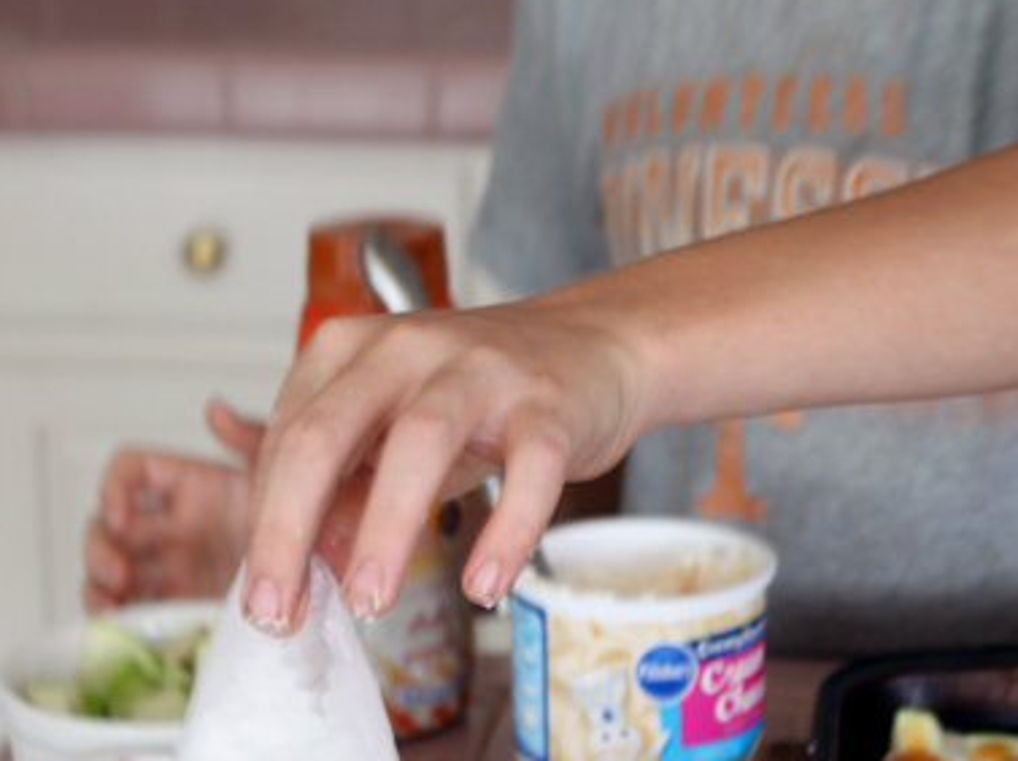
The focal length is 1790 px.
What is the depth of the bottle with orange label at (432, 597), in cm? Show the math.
Endpoints: (366, 221), (416, 735)
Actual size ≈ 24.4 cm
Size in the image = √((416 - 366)² + (735 - 221)²) = 516 px
Depth = focal length · actual size / size in the image = 1790 · 24.4 / 516 = 84.6 cm
